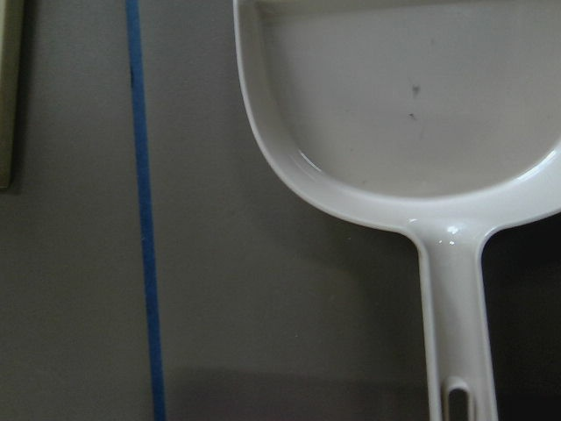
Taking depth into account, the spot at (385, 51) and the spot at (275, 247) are 149 mm apart.
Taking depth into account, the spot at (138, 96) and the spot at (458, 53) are 218 mm apart.
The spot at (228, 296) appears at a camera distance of 295 mm.
